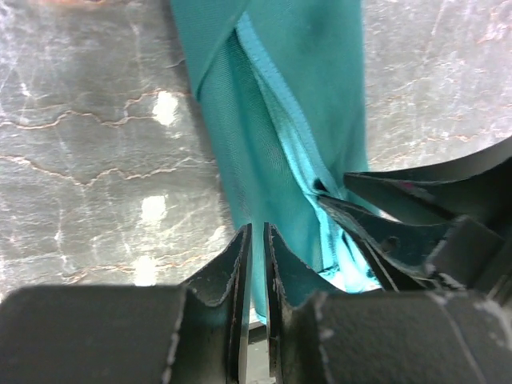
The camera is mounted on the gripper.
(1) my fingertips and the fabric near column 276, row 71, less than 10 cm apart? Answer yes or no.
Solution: yes
